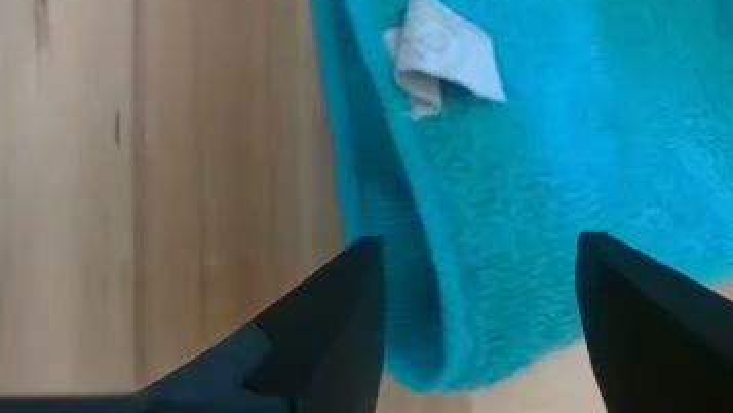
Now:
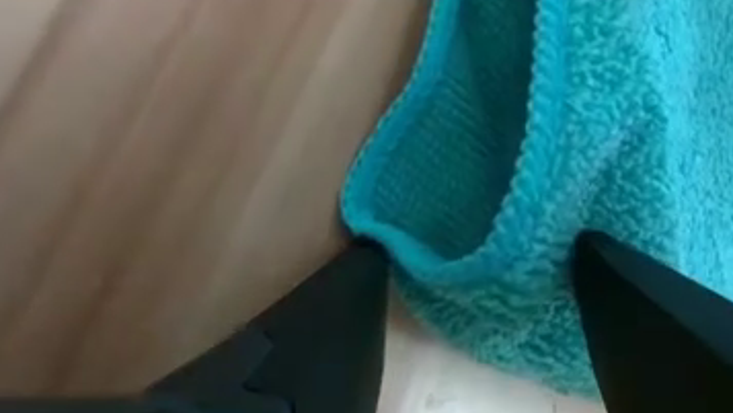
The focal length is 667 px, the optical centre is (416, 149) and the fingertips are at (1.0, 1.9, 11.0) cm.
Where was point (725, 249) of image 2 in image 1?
[685, 147]
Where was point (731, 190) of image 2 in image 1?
[673, 93]
